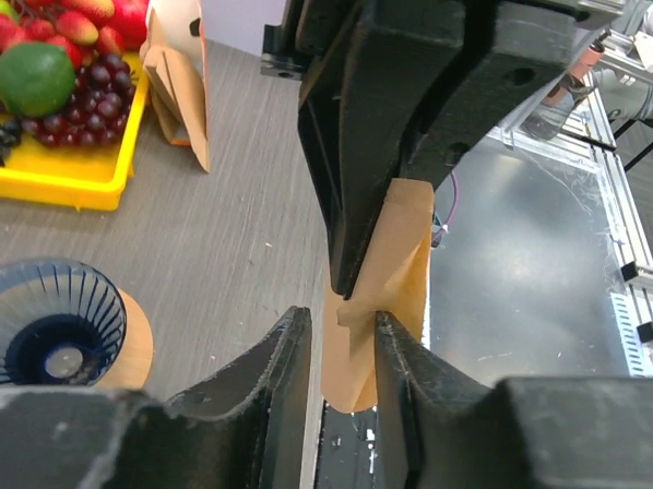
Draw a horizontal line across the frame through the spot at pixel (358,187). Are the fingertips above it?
no
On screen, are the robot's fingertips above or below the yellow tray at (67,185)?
below
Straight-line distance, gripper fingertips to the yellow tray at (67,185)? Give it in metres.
0.419 metres
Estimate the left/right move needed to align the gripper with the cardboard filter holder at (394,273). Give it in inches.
0.8 inches right
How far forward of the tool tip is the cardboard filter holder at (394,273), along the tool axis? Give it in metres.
0.014 metres
